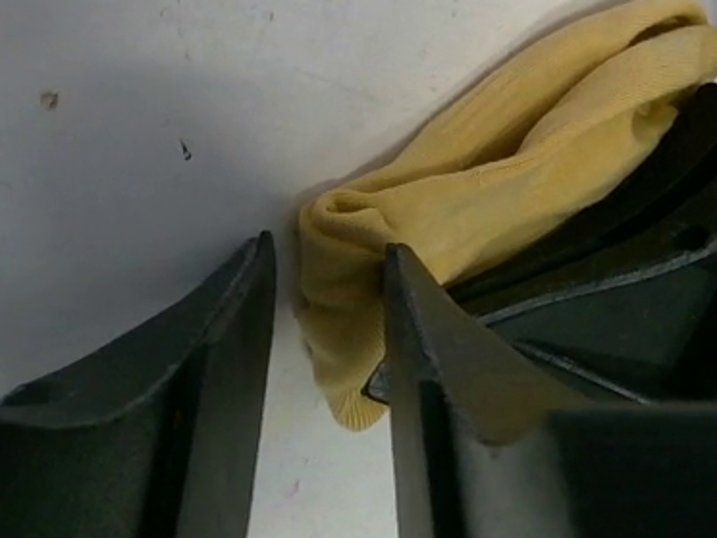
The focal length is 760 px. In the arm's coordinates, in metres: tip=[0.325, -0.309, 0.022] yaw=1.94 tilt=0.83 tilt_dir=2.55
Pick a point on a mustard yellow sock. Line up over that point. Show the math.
Mustard yellow sock: pixel (567, 114)
Going straight down, the gripper lands at: (327, 256)
Offset right in the picture: about 0.063 m
Offset up in the picture: about 0.018 m
Picture right, in the arm's axes = (cos(yaw), sin(yaw)) = (cos(1.94), sin(1.94)) = (-0.361, 0.933)
Picture up, in the arm's axes = (-sin(yaw), cos(yaw)) = (-0.933, -0.361)
Move = offset right * picture right + offset up * picture up = 0.063 * (-0.361, 0.933) + 0.018 * (-0.933, -0.361) = (-0.040, 0.052) m
New position = tip + move = (0.325, -0.309) + (-0.040, 0.052) = (0.285, -0.257) m
Length of the move = sqrt((-0.040)^2 + 0.052^2) = 0.066 m
Lined up before moving (within 0.02 m)? 0.066 >= 0.02, so no
